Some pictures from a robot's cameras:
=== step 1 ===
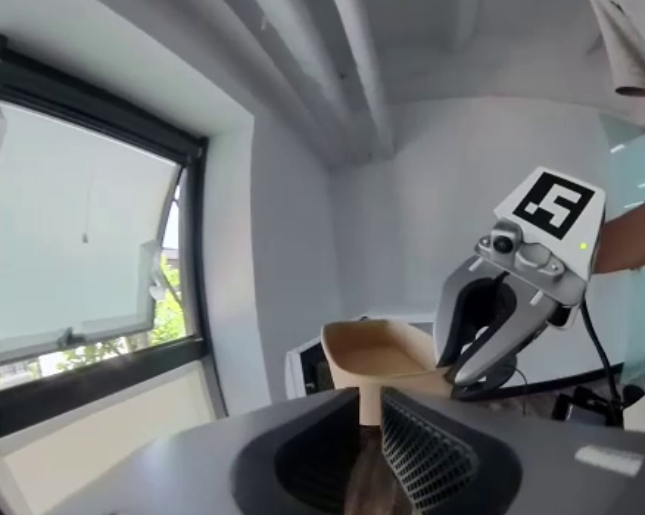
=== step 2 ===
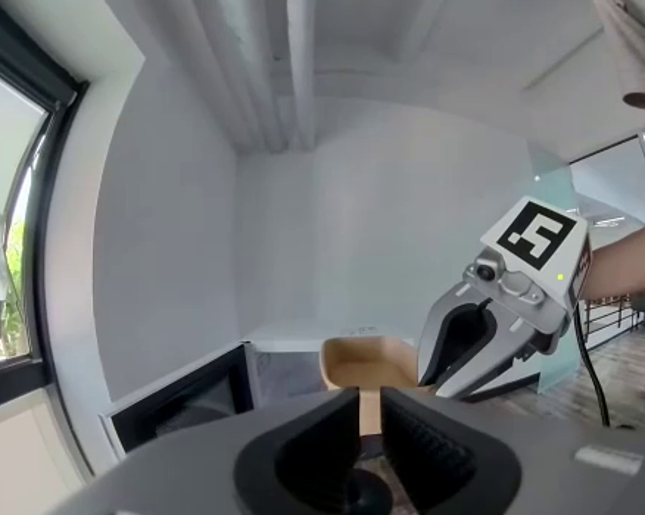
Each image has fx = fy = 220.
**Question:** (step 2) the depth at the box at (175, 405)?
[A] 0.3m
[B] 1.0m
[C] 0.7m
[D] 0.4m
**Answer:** [A] 0.3m

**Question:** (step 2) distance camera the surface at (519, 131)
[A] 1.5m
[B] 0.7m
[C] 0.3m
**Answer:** [A] 1.5m

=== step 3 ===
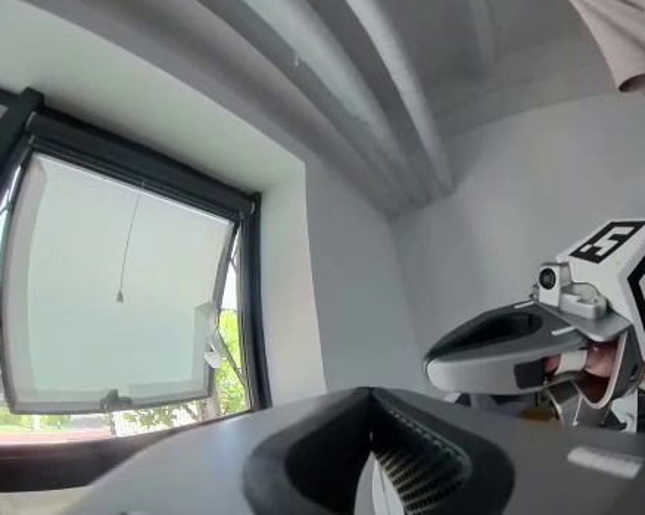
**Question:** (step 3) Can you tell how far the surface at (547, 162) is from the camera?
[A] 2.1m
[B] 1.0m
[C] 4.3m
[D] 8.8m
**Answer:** [B] 1.0m

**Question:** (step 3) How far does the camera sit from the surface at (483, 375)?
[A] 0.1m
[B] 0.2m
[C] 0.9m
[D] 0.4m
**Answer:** [A] 0.1m

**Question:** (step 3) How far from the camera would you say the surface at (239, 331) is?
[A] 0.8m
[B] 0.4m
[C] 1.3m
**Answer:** [A] 0.8m

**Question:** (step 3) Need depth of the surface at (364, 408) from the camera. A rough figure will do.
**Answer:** 0.1m

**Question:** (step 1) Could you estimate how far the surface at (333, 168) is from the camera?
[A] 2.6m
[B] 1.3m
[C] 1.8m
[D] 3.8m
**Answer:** [C] 1.8m

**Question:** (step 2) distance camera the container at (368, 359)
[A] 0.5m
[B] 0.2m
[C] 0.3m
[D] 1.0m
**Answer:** [C] 0.3m

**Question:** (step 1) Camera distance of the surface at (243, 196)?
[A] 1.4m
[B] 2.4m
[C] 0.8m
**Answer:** [C] 0.8m

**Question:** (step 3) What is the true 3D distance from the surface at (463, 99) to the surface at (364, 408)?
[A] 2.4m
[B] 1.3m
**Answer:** [A] 2.4m

